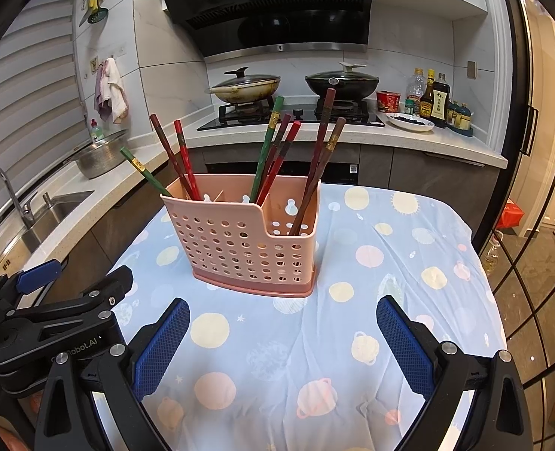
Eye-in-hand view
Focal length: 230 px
**The point at (442,91) — depth in centimeters?**
70.7

**The caddy at pixel (245,243) — depth in centimeters?**
26.1

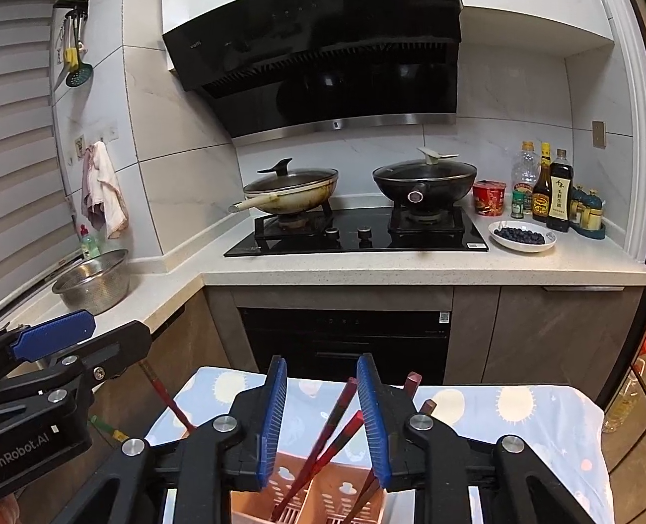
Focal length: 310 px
**The point at (325,296) — depth in centimeters?**
77.9

**The desk at pixel (543,433) — depth in centimeters?**
29.7

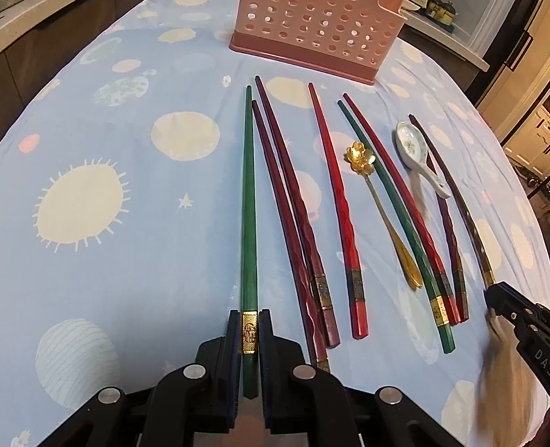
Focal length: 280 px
**The chopstick at pixel (249,205) — depth in centimeters?**
16.3

**The point at (307,261) — depth in centimeters?**
15.6

